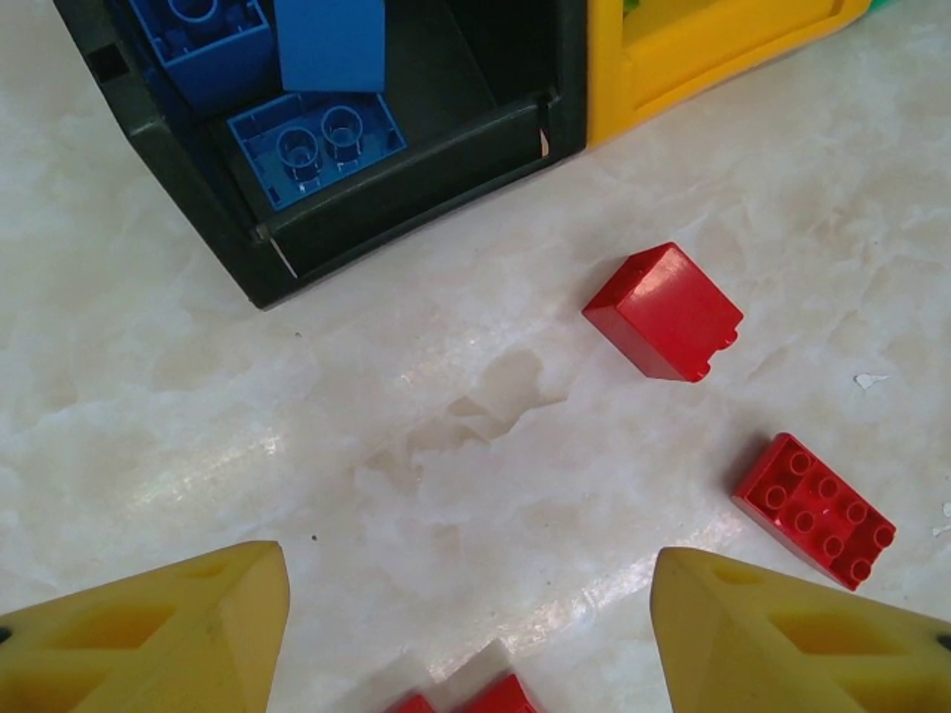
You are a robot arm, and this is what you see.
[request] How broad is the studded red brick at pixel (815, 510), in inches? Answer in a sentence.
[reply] The studded red brick at pixel (815, 510) has a width of 1.2 inches.
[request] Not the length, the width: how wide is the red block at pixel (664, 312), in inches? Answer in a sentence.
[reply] Measured across, the red block at pixel (664, 312) comes to 1.8 inches.
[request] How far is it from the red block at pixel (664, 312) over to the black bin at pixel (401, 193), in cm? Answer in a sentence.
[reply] The red block at pixel (664, 312) and the black bin at pixel (401, 193) sit about 9.7 centimetres from each other.
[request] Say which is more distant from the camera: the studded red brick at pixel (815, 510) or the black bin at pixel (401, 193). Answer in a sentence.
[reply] Measured from the camera, the farther of the studded red brick at pixel (815, 510) and the black bin at pixel (401, 193) is the studded red brick.
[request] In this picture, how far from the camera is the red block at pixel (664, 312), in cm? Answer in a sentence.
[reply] Seen from the camera, the red block at pixel (664, 312) lies at a depth of 20.0 centimetres.
